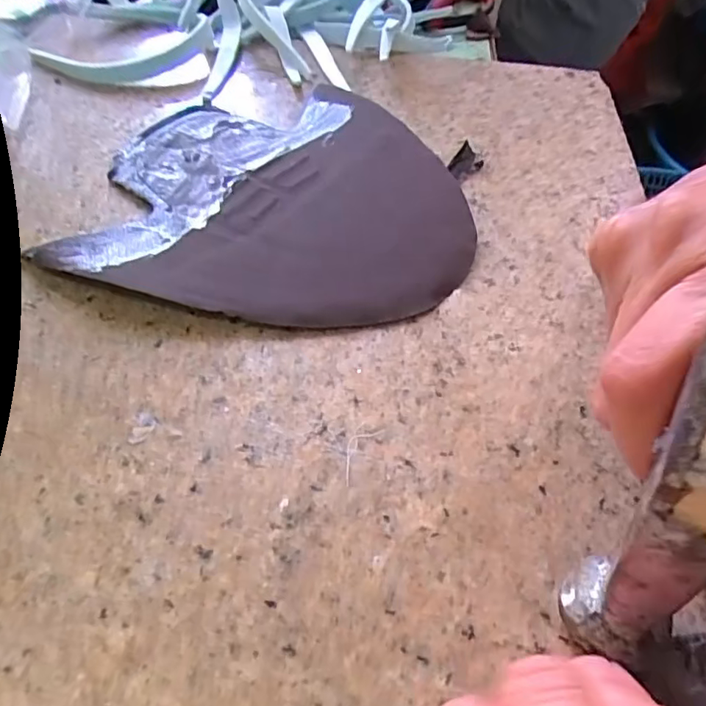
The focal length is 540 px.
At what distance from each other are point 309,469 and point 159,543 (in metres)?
0.05

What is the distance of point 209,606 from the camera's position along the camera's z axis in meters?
0.15

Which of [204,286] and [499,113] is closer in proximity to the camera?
[204,286]

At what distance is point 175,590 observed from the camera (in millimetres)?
153

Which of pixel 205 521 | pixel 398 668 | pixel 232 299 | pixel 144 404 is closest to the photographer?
pixel 398 668

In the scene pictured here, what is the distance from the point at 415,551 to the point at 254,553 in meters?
0.05

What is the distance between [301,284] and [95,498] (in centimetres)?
11.0

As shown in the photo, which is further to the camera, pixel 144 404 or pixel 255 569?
pixel 144 404

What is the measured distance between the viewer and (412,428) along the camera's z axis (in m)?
0.19

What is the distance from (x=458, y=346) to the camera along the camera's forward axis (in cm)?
21.3

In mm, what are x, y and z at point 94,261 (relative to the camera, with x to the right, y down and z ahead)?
(-105, -37, 219)

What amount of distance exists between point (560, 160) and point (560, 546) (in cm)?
21.8

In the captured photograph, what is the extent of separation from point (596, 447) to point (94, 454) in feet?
0.56

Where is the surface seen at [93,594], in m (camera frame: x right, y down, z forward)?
(-0.073, 0.068, 0.151)

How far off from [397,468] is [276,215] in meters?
0.13

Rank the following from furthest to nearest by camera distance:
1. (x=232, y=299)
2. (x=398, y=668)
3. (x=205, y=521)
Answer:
(x=232, y=299)
(x=205, y=521)
(x=398, y=668)

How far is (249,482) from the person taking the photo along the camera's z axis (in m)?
0.17

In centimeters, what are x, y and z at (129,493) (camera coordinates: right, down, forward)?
(-7.0, 4.4, 17.0)

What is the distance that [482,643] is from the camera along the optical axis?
14.9cm

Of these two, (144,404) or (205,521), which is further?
(144,404)

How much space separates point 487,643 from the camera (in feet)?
0.49

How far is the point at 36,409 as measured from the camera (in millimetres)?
186

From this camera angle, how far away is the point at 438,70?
358 millimetres
